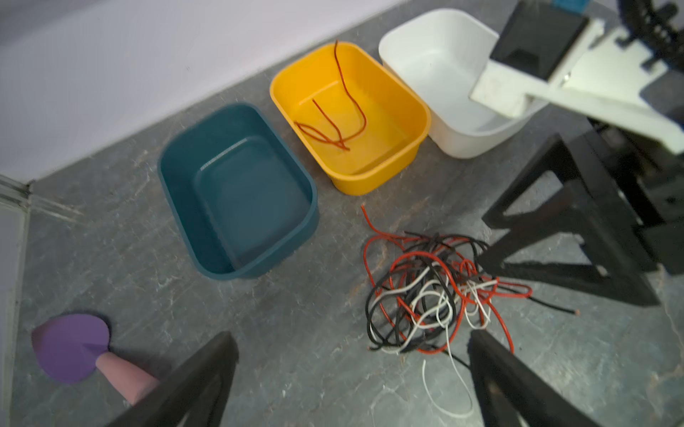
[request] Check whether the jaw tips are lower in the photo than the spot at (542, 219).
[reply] Yes.
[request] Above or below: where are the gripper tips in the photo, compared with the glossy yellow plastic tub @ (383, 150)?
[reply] The gripper tips appear below the glossy yellow plastic tub @ (383, 150) in the photo.
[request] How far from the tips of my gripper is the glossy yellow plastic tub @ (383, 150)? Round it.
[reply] 32 centimeters in a straight line.
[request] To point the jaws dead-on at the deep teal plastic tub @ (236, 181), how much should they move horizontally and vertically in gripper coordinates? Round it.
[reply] The in-plane displacement from the gripper axis to the deep teal plastic tub @ (236, 181) amounts to 17 centimeters left and 5 centimeters down.
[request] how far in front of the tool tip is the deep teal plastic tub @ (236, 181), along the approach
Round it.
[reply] The deep teal plastic tub @ (236, 181) is 31 centimeters ahead.
